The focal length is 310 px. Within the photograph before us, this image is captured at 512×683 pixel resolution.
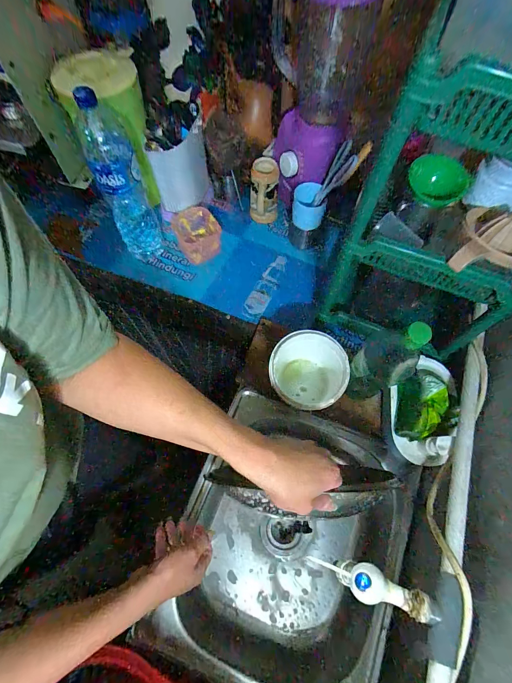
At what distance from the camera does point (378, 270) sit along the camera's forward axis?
1.681 ft

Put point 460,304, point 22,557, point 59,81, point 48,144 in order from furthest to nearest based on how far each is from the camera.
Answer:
point 48,144 > point 59,81 > point 460,304 > point 22,557

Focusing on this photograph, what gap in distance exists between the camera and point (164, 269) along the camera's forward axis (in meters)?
0.81

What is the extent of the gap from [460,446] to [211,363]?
485 mm

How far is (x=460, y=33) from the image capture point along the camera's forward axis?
0.41m

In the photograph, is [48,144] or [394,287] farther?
[48,144]

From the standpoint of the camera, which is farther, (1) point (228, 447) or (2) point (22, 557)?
(2) point (22, 557)

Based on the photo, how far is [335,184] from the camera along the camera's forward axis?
69.0 centimetres

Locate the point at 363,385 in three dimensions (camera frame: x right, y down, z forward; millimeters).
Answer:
(210, 93, 585)

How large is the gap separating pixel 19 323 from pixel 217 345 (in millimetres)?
470

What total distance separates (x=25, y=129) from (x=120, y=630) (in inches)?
37.27

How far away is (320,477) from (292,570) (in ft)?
1.49

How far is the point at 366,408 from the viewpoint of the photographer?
59.8 centimetres

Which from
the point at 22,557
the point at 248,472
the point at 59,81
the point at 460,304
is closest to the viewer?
the point at 248,472

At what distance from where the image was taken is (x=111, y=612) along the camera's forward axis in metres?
0.32

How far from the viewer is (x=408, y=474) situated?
57.5 centimetres

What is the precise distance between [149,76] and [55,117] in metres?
0.24

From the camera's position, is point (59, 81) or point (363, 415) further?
point (59, 81)

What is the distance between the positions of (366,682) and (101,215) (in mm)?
1009

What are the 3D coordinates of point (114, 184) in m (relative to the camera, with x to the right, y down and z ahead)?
(-0.266, -0.287, 0.635)

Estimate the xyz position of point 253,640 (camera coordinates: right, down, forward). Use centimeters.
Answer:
(-0.6, 60.6, 54.7)

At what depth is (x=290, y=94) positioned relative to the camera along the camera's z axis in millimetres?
671

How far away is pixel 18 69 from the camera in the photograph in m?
0.67
